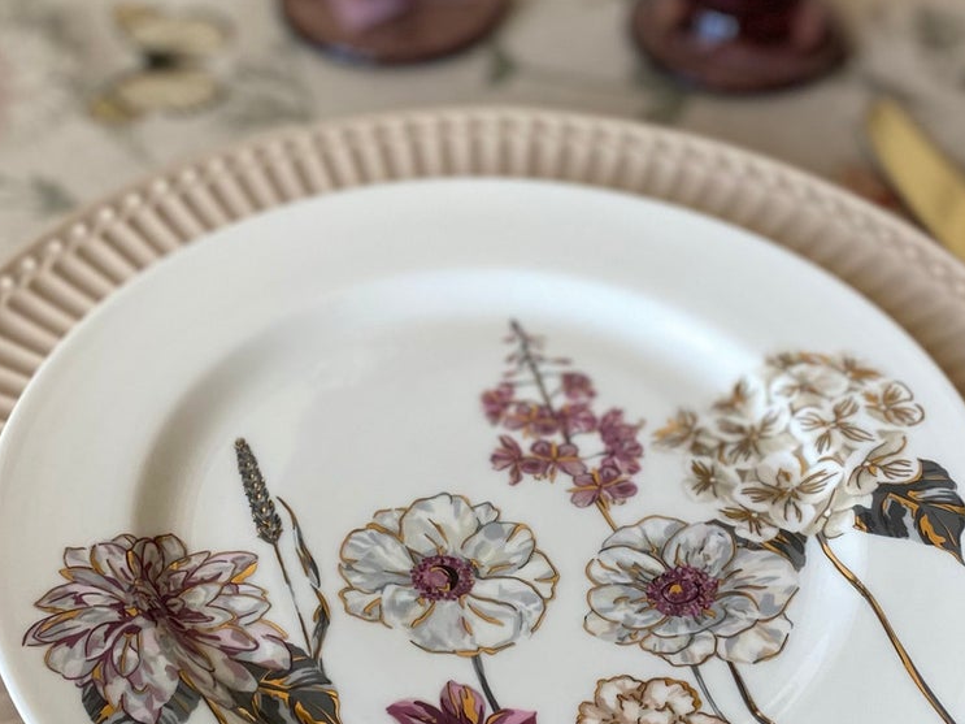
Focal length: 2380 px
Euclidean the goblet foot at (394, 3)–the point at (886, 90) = 5.6 inches
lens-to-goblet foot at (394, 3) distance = 27.0 inches
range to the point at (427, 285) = 22.0 inches
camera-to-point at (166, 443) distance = 20.5 inches
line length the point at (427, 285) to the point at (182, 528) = 3.6 inches
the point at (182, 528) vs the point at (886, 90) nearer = the point at (182, 528)
